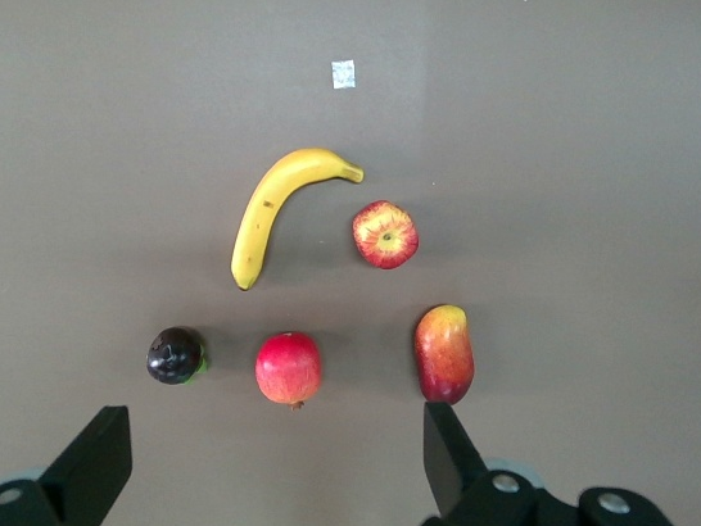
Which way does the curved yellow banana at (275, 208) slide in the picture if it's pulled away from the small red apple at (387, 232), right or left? left
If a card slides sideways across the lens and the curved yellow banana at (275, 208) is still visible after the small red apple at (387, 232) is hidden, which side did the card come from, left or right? right
